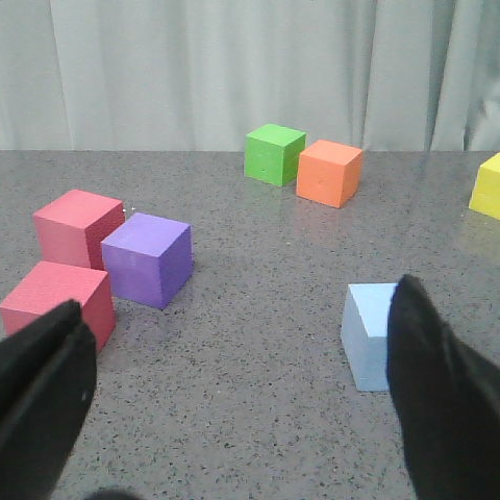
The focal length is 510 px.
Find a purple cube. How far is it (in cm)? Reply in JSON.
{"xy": [146, 254], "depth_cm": 44.3}
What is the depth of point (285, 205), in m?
0.642
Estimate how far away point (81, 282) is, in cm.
40.5
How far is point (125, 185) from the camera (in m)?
0.679
